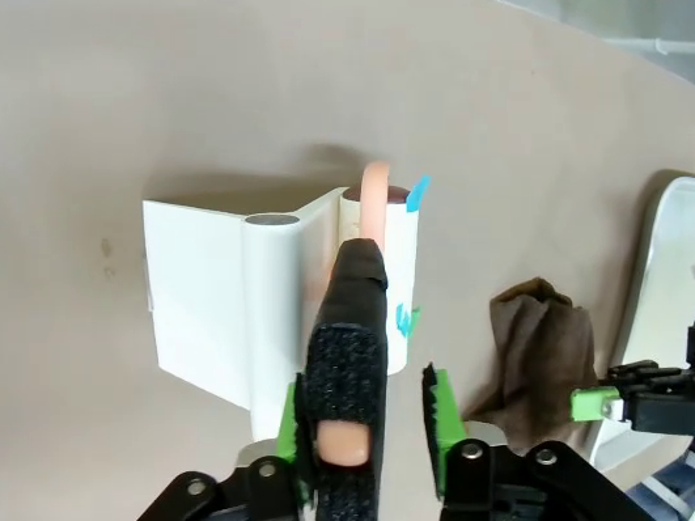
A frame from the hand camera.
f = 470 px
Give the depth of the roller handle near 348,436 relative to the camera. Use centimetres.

It's 11.7 centimetres away.

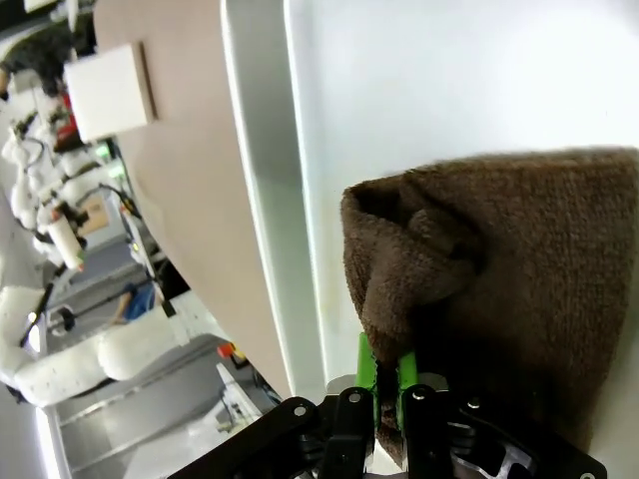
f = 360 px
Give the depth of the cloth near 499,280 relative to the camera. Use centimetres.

It's 10.8 centimetres away.

